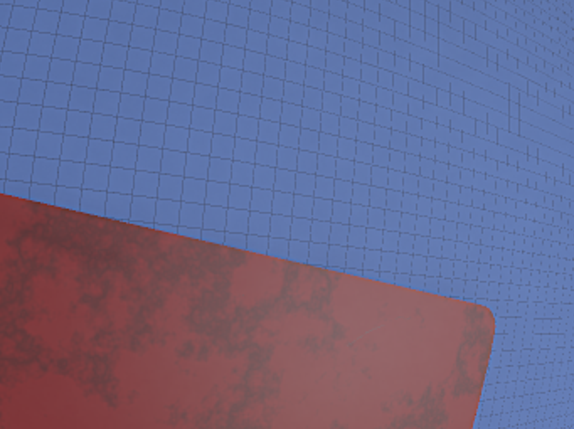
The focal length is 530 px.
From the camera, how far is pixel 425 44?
10.69 inches

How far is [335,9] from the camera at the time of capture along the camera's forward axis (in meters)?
0.25

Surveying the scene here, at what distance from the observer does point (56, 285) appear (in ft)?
0.60

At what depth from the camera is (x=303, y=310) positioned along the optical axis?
9.06 inches

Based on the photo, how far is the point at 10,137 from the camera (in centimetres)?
18.0

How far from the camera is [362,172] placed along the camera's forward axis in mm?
249

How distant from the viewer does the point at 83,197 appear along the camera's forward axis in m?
0.19

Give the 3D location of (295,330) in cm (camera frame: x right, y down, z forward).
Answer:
(0.4, 5.1, 22.8)

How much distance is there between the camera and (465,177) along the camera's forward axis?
281mm

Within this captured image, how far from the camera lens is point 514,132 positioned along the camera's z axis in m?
0.30

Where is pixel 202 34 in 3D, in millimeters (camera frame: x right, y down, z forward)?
(-35, -77, 216)

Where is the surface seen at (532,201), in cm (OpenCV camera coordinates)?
(15.4, -1.0, 30.8)
